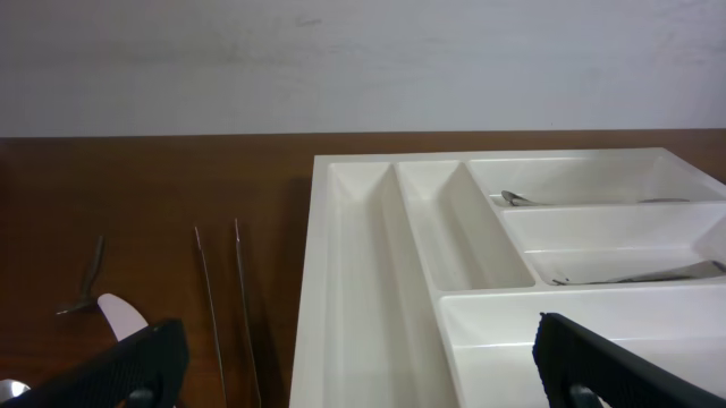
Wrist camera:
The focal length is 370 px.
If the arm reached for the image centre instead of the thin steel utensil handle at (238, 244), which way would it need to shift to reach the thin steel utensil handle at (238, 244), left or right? left
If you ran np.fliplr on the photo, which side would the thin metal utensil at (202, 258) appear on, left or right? right
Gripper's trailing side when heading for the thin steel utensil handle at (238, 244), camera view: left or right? right
